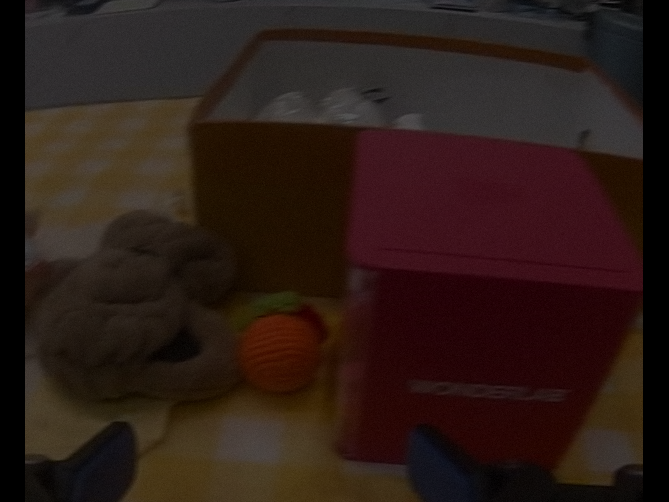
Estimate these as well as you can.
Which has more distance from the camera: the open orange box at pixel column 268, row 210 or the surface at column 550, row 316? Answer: open orange box at pixel column 268, row 210
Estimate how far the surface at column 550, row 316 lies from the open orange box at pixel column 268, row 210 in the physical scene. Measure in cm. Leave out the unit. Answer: 16.7
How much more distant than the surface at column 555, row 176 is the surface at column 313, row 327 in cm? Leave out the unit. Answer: 5.0
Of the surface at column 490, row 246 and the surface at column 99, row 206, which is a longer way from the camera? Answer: surface at column 99, row 206
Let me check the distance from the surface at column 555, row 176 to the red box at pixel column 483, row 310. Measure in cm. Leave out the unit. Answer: 8.1
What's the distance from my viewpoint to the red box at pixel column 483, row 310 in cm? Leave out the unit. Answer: 18.4
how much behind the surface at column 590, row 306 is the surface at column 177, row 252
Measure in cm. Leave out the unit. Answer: 12.0
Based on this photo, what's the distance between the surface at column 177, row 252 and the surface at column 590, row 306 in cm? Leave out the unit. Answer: 20.9
